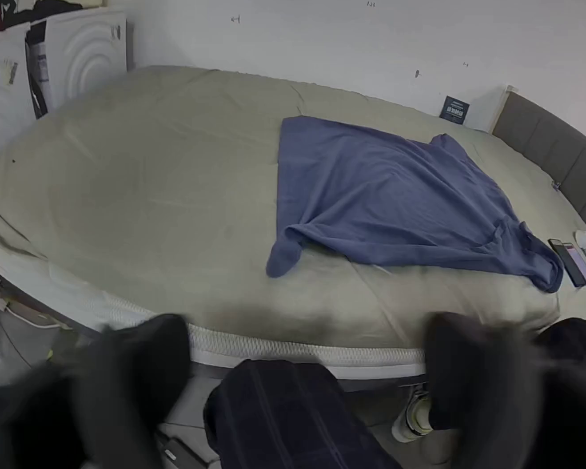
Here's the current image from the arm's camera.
camera to pixel <296, 61> distance pls
Answer in millimeters. around 1053 millimeters
How far does pixel <404, 243> lie from the point of view of this shot? Answer in millimeters. around 365 millimeters
How far is pixel <296, 61> away from pixel <404, 243>? Answer in millimeters. around 1121 millimeters
I'd like to know which is nearer the camera: pixel <446, 74> or pixel <380, 244>. pixel <380, 244>
What depth does the camera see pixel <185, 74> at? Answer in millimeters. around 872 millimeters
